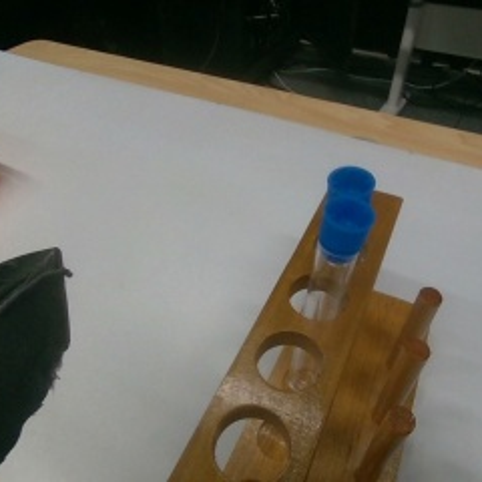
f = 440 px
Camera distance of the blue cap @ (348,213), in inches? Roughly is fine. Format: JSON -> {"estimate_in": 6}
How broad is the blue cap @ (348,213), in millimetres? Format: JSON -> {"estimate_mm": 14}
